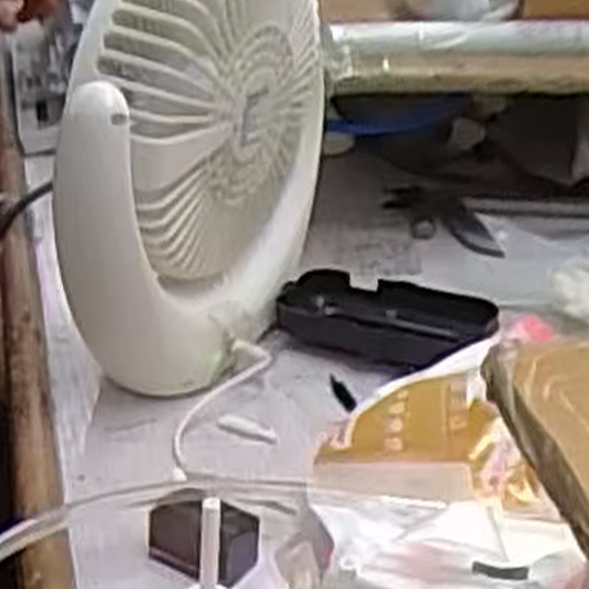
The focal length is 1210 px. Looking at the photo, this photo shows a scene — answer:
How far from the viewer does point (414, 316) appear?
0.638m

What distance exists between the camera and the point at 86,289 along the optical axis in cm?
56.6

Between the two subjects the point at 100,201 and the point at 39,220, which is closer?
the point at 100,201

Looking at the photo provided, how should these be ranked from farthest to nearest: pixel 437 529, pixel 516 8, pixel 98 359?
pixel 516 8, pixel 98 359, pixel 437 529

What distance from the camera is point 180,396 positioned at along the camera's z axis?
1.917 ft

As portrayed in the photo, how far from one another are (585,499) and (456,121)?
61.5cm

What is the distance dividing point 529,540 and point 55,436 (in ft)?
0.710

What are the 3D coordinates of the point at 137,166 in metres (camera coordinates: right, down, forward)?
(-0.066, -0.053, 0.503)

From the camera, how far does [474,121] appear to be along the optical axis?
0.895m

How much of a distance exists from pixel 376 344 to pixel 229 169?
128 millimetres

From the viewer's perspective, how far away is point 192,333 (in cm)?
58.1

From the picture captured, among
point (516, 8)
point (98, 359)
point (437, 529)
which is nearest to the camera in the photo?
point (437, 529)

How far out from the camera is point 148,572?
1.572ft

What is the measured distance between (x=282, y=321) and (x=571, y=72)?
0.746 feet

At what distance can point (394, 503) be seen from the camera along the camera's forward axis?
0.490 m

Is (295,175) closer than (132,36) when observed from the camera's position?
No

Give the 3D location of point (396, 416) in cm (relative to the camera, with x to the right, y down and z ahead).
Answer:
(4.1, 5.0, 49.6)

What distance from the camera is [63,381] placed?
23.76 inches

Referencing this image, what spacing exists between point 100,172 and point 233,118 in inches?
2.79

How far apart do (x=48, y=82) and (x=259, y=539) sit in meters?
0.498

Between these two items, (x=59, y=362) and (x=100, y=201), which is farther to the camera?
(x=59, y=362)

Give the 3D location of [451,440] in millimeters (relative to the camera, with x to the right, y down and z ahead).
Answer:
(63, 59, 488)

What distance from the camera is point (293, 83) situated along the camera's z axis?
0.598 m
